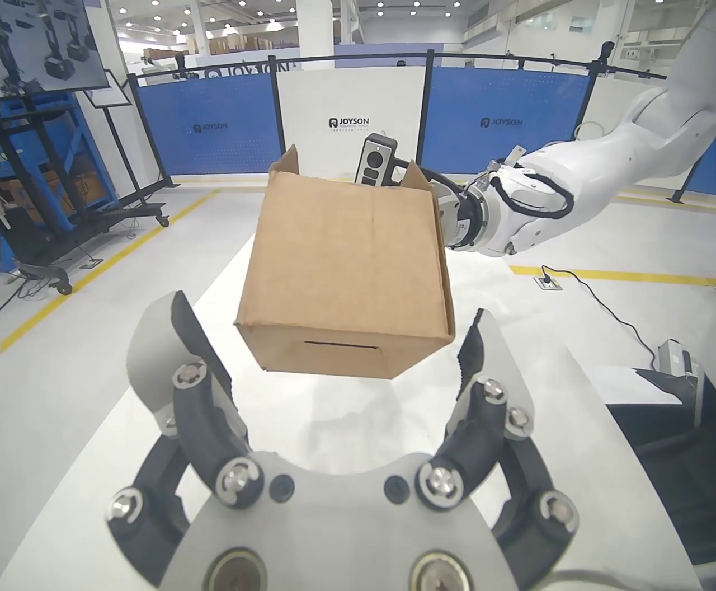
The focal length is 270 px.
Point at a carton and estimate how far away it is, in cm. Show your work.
Position in the image: (346, 270)
Endpoints: (246, 276), (447, 270)
Size in pixels = √((447 − 246)² + (276 − 270)²) = 201 px
Real size ≈ 7.8 cm
Depth = focal length × real size / size in pixels = 270 × 7.8 / 201 = 10.5 cm
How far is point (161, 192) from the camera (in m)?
3.07
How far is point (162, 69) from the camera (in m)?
2.58
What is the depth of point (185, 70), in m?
2.52
